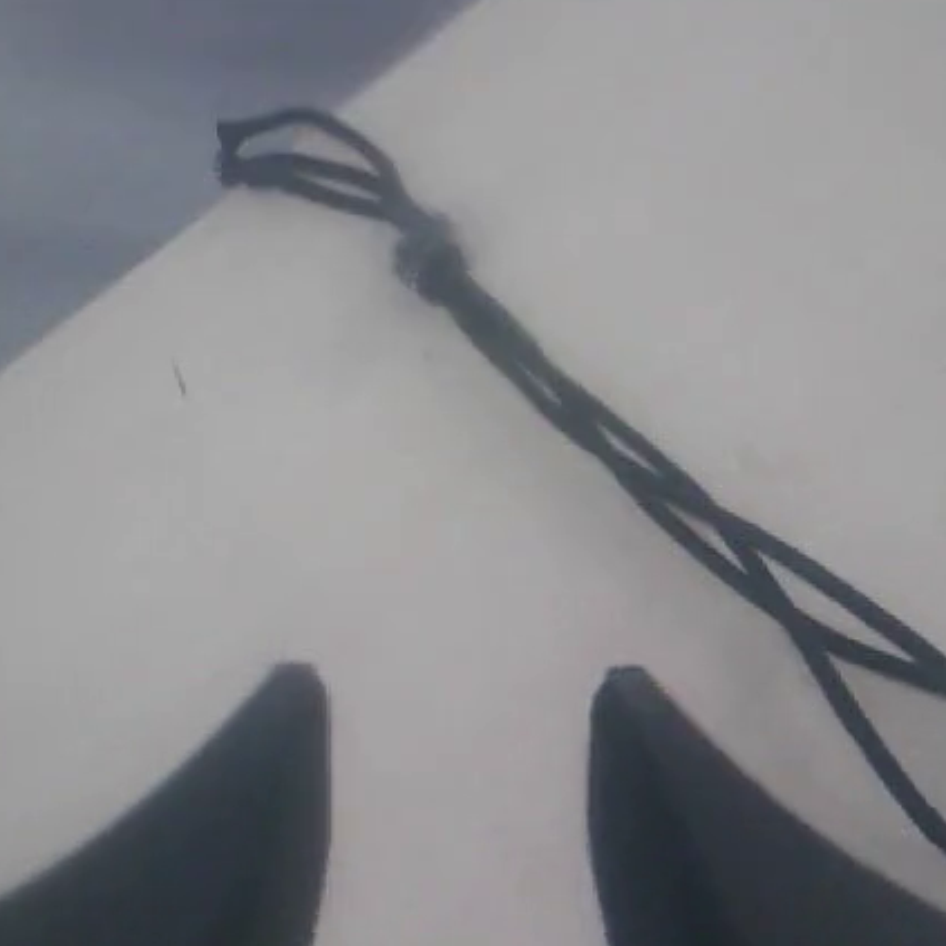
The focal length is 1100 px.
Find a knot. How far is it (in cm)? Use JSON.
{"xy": [430, 258], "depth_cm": 46.6}
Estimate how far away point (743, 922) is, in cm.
6.8
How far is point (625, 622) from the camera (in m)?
0.38
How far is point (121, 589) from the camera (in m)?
0.46
